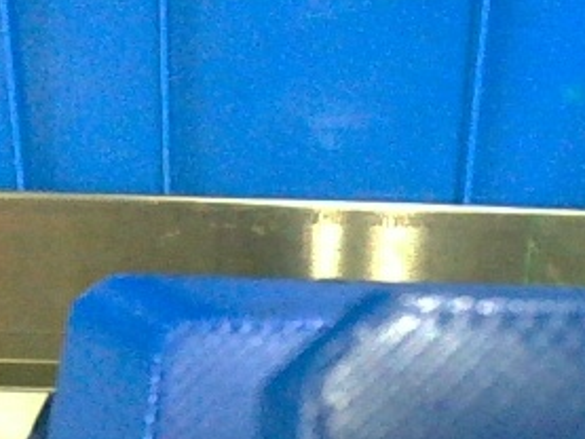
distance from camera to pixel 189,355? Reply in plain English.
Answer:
Approximately 2.8 inches.
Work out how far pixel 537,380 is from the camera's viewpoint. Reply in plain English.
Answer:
Depth: 2.4 inches.
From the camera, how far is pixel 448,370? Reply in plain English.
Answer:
Maybe 2.4 inches.
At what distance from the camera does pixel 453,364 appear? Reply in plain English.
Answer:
Somewhere near 2.4 inches.
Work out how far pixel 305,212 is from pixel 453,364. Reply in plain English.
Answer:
Roughly 12.3 inches in a straight line.
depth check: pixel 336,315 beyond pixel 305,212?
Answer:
no
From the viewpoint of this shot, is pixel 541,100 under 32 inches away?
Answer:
yes
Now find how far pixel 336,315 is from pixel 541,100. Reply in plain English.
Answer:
It comes to 13.1 inches.
